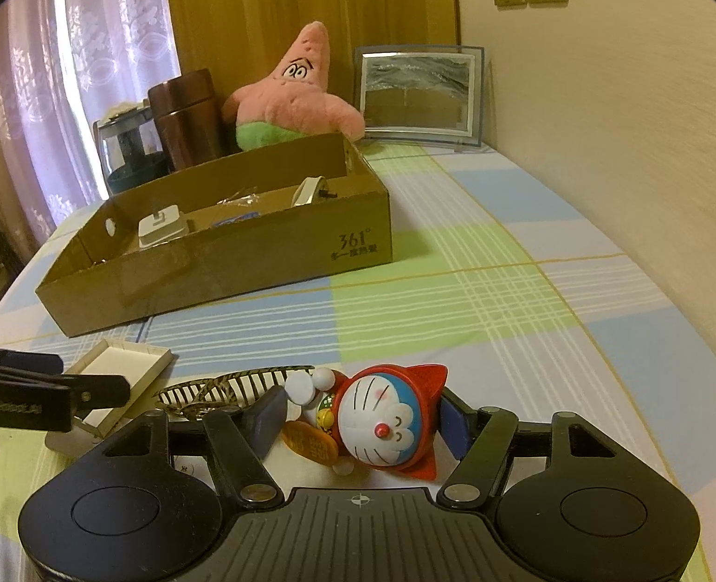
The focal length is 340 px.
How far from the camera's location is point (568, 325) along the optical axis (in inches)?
8.41

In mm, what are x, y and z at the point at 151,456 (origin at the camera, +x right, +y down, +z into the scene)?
(-45, 35, 60)

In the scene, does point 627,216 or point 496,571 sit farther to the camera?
point 627,216

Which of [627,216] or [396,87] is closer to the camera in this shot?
[627,216]

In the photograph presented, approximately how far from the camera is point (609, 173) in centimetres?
27.5

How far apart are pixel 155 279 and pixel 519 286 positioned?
0.288m

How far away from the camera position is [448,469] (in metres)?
0.136

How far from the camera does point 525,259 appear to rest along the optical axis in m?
0.277

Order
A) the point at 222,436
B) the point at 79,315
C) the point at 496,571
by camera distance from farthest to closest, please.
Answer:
the point at 79,315
the point at 222,436
the point at 496,571

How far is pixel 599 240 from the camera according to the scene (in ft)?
0.952

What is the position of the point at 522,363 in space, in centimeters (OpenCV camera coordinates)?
(10.3, 4.4, 19.6)

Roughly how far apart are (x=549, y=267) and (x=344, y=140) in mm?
275

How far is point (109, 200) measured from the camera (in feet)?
1.228

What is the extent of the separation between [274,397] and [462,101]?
0.521 m

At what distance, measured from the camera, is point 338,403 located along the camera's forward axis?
124 mm

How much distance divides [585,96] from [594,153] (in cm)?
6.6

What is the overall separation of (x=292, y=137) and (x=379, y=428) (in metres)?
0.451

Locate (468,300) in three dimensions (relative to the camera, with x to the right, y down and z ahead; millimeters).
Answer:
(81, 6, 245)

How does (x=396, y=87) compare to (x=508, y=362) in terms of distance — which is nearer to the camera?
(x=508, y=362)

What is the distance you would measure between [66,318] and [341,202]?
0.280m

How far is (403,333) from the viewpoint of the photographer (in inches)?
8.93

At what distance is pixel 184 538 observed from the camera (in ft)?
0.130

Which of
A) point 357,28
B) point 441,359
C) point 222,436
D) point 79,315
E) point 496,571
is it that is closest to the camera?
point 496,571
